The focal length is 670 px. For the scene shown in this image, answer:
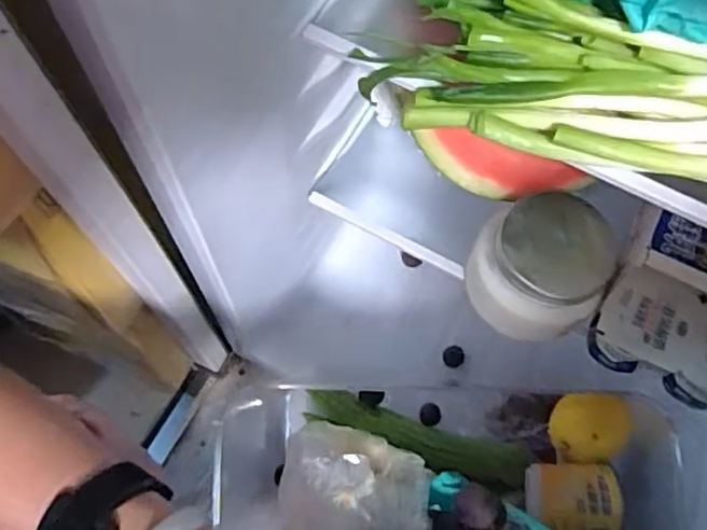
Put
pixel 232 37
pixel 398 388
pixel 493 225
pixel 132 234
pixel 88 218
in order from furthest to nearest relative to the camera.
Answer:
pixel 398 388 > pixel 493 225 > pixel 132 234 > pixel 88 218 > pixel 232 37

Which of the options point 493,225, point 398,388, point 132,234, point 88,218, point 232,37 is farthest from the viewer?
point 398,388

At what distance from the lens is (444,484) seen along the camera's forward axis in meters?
0.445

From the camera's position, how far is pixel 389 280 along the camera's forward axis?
76.2 cm

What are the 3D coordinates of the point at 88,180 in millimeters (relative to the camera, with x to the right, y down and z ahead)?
(-142, -45, 359)

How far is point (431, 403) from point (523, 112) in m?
0.404

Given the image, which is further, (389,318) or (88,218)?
(389,318)

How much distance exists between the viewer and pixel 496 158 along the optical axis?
492mm

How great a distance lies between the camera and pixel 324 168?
571 mm

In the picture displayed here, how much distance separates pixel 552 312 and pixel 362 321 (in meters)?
0.312

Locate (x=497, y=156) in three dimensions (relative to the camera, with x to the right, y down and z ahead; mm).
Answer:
(106, -80, 491)

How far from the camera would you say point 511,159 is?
0.494 metres

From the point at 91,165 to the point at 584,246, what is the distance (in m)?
0.326

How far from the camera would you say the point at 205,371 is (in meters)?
0.784

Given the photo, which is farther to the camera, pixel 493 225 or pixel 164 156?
pixel 493 225

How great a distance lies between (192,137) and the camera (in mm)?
361

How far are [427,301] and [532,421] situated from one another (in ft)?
0.602

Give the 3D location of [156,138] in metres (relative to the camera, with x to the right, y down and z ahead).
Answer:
(-0.101, -0.065, 0.343)

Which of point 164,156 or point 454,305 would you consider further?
point 454,305

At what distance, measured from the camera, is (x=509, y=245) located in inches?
18.16

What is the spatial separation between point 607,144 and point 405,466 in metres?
0.236

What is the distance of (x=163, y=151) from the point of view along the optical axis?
0.355 metres

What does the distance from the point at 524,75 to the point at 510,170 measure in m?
0.152
